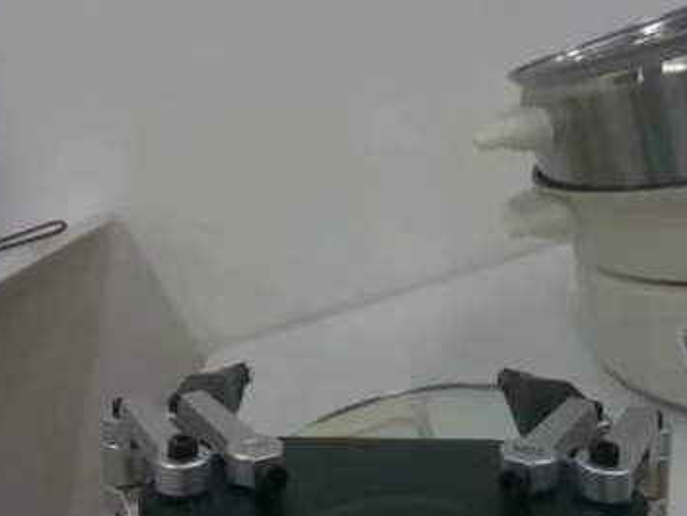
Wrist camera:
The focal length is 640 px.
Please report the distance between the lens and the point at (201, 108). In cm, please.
I'd say 73.7 cm.

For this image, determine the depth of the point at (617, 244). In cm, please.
Approximately 37.0 cm.

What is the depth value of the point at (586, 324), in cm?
Roughly 45.0 cm from the viewpoint.

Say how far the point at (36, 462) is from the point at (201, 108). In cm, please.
Approximately 51.1 cm.

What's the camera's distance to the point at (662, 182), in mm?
Depth: 326 mm.

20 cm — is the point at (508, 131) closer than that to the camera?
Nope.

